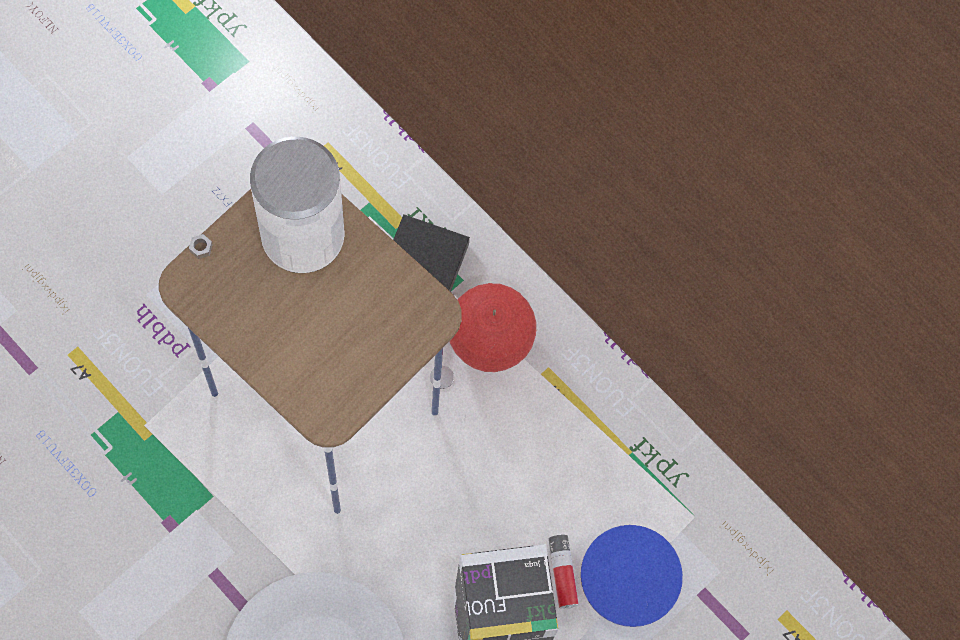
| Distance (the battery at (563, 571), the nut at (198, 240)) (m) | 0.47 |
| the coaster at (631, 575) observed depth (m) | 1.64 |
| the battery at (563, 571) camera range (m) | 1.62 |
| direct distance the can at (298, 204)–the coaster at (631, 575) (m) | 0.54 |
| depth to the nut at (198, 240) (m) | 1.41 |
